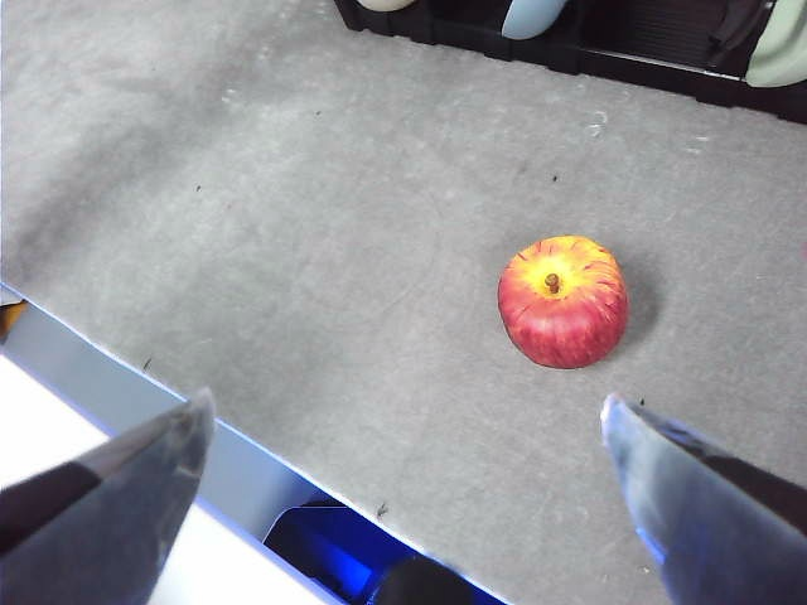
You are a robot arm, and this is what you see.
Operator: Sideways distance, fingertips to the apple near <563, 300> (inches)? Just the number. Positive means right.
Robot: 3.1
